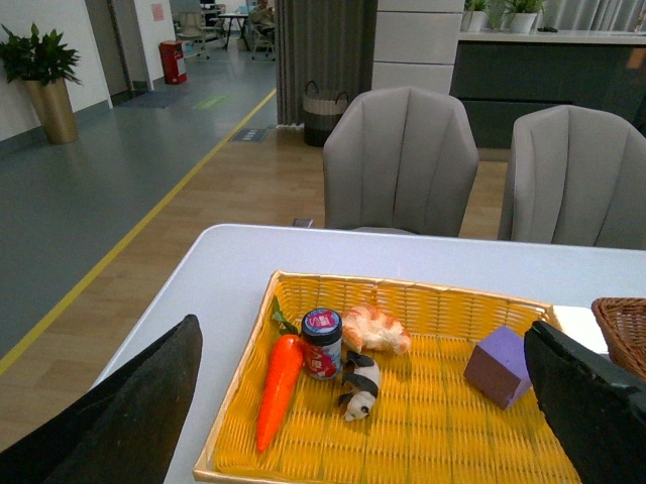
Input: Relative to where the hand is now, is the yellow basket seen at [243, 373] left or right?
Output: left
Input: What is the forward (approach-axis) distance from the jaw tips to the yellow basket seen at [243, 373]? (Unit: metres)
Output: 0.224 meters
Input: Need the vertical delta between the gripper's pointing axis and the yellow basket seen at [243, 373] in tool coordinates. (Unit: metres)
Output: down: 0.259 meters
